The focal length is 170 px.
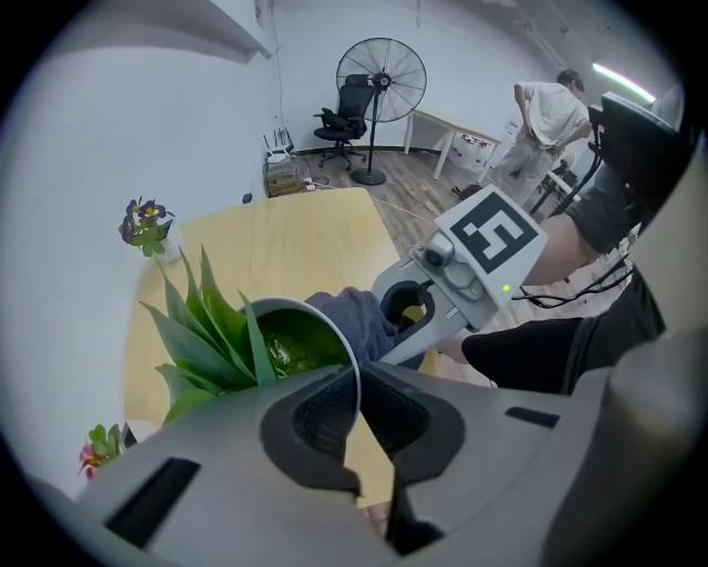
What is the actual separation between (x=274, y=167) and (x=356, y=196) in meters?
1.574

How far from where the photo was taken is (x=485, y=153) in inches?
72.39

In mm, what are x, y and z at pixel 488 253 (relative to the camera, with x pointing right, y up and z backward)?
(100, 22, -104)

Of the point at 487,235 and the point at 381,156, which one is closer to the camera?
the point at 487,235

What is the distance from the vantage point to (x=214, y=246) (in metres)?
0.290

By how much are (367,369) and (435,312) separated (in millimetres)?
85

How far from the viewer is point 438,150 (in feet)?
7.912

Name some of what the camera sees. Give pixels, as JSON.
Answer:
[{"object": "person", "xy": [548, 110]}, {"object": "leaves", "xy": [205, 332]}, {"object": "fan", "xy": [382, 84]}]

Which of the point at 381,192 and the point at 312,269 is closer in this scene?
the point at 312,269

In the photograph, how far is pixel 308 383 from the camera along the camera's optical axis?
76 mm

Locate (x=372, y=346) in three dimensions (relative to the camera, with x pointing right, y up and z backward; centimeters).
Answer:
(1.5, -5.6, -14.0)

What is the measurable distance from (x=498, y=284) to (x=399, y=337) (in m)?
0.094

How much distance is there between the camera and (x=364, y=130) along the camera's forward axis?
179.0 cm

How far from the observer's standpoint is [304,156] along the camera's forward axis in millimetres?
2158

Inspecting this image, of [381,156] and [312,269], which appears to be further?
[381,156]

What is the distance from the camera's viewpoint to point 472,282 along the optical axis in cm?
12.3

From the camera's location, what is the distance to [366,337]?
13.5cm

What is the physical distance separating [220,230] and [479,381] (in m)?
1.405
